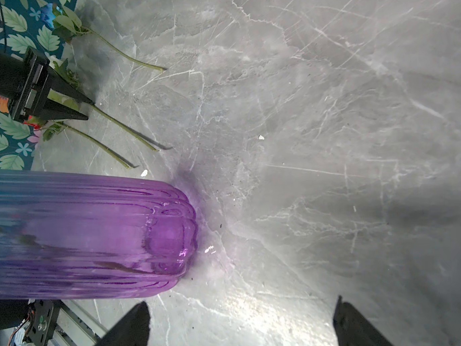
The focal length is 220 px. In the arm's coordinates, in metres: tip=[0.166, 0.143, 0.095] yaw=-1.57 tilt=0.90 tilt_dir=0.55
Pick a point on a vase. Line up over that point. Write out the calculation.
Vase: pixel (8, 233)
Going straight down, the gripper lands at: (303, 289)
Offset right in the image ≈ -0.148 m
Offset up in the image ≈ 0.034 m
Image right, in the arm's axes = (cos(yaw), sin(yaw)) = (cos(-1.57), sin(-1.57)) = (0.001, -1.000)
Image up, in the arm's axes = (-sin(yaw), cos(yaw)) = (1.000, 0.001)
Move = offset right × image right + offset up × image up = -0.148 × (0.001, -1.000) + 0.034 × (1.000, 0.001) = (0.034, 0.148) m
Goal = tip + move = (0.166, 0.143) + (0.034, 0.148) = (0.200, 0.291) m
Length of the move = √(0.034² + 0.148²) = 0.152 m
Lined up already (within 0.02 m)? 0.152 ≥ 0.02, so no
